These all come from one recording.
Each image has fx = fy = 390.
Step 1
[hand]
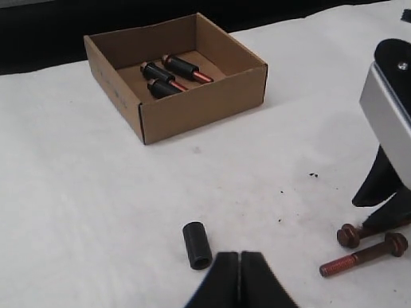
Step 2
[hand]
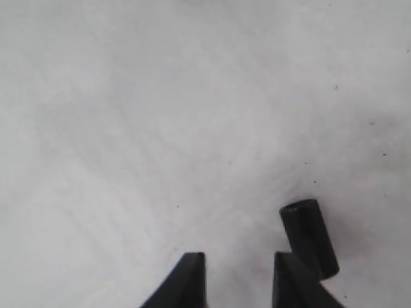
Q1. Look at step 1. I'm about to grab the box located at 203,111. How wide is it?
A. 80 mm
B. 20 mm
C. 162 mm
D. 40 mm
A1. C

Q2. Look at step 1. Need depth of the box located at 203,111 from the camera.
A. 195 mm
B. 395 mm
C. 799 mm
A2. B

